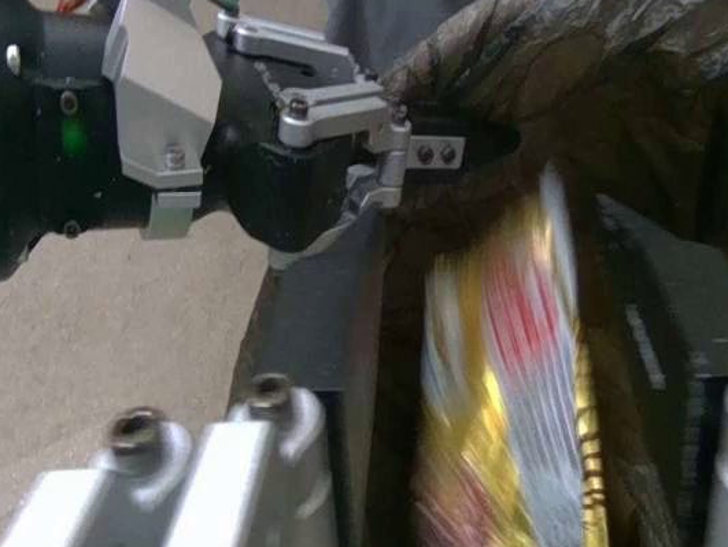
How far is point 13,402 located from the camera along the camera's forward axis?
0.778 meters

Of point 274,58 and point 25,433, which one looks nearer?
point 274,58

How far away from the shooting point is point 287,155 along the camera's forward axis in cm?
19.7

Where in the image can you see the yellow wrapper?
(514,458)

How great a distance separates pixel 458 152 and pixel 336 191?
0.194 feet

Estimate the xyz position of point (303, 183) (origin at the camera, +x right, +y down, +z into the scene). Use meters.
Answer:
(-0.018, -0.021, 0.203)

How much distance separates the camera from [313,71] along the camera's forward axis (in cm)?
22.5

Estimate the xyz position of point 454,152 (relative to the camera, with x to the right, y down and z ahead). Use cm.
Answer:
(3.5, -3.5, 25.4)

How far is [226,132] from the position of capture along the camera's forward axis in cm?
19.8

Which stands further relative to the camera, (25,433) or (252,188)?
(25,433)

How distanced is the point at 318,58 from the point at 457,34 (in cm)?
5.2

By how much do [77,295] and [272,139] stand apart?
727mm

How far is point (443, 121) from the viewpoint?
9.97 inches

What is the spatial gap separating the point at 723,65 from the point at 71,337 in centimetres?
76.4

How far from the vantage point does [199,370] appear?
0.738 meters

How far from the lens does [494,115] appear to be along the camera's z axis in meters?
0.256

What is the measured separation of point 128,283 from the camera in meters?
0.841
